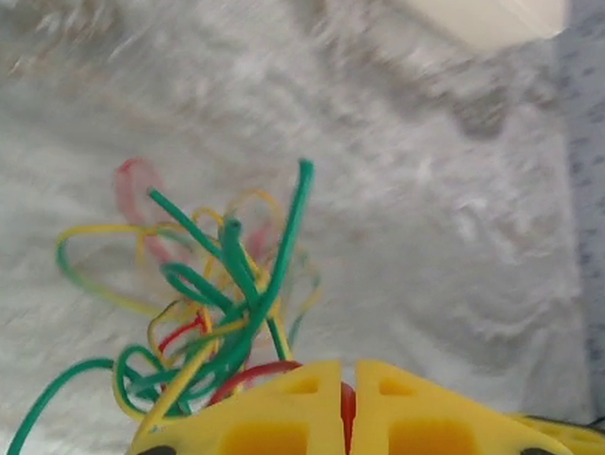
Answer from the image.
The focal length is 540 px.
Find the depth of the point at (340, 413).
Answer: 7.4 centimetres or so.
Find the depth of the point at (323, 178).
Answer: 34.4 centimetres or so.
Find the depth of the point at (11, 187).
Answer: 22.7 centimetres or so.
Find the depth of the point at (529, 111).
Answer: 55.0 centimetres or so.
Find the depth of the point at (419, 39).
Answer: 42.8 centimetres or so.
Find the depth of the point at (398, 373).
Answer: 8.5 centimetres or so.
